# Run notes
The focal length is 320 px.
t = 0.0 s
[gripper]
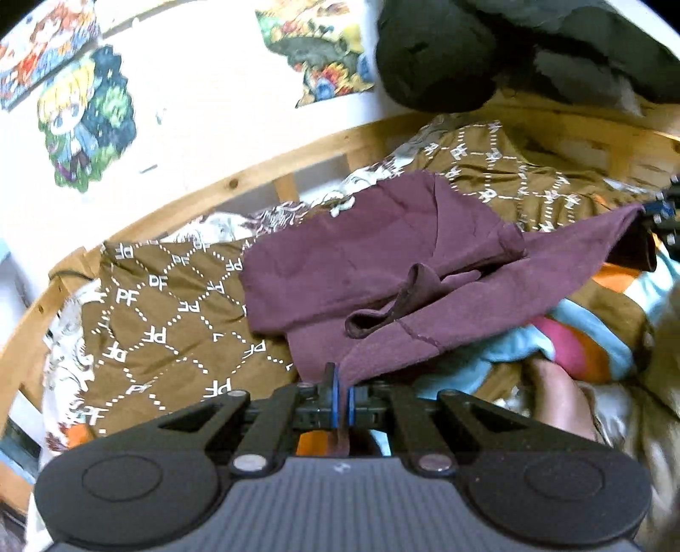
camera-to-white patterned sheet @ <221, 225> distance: 614 mm
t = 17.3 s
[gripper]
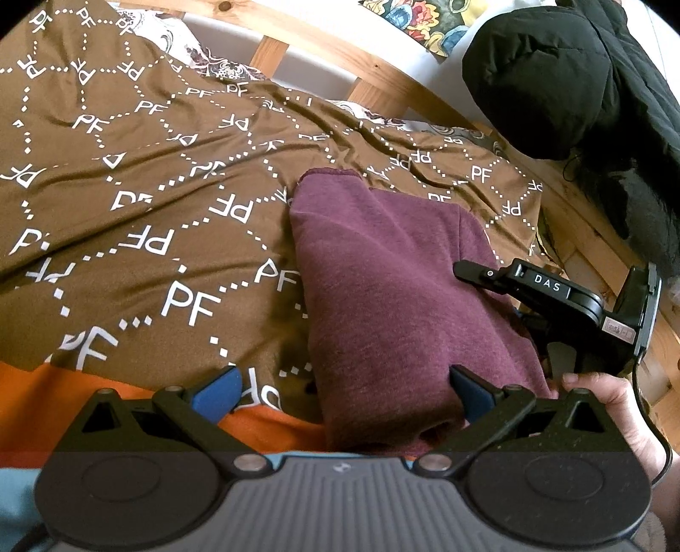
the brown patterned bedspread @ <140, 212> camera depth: 173 mm
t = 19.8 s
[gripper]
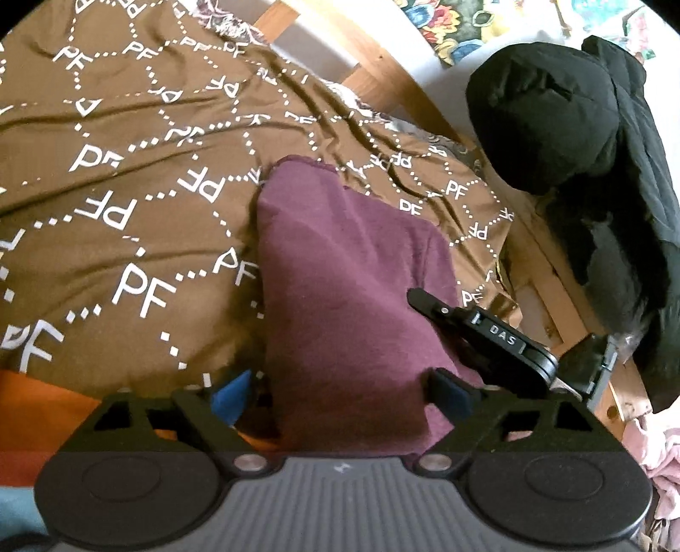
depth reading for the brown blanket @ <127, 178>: 150 mm
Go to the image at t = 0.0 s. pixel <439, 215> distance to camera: 490 mm
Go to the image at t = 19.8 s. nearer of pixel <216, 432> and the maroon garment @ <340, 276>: pixel <216, 432>
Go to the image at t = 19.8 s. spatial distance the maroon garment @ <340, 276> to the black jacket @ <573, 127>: 417 mm
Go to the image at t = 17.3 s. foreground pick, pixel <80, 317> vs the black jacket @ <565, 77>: pixel <80, 317>
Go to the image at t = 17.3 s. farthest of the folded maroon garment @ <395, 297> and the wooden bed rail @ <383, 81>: the wooden bed rail
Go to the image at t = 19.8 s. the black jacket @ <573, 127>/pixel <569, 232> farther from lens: pixel <569, 232>
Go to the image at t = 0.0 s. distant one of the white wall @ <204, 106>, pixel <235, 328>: the white wall @ <204, 106>
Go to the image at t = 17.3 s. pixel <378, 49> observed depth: 476 mm
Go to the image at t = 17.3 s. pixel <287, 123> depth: 322 mm
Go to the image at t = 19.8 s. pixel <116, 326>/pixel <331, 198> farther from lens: pixel <331, 198>
